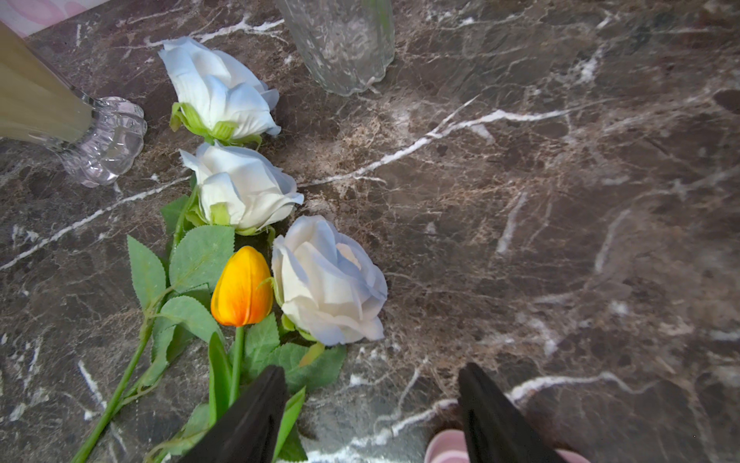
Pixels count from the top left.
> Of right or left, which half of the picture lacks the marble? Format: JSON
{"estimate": "left"}
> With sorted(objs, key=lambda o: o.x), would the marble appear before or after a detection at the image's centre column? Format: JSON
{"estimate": "after"}
